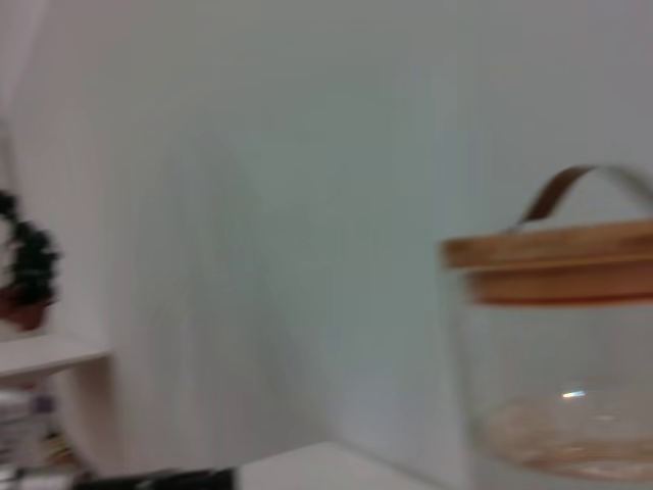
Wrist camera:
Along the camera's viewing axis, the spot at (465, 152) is 68cm out.
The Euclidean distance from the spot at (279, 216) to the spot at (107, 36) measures 90cm.
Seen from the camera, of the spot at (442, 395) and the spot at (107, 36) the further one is the spot at (107, 36).
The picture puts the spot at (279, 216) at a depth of 104cm.
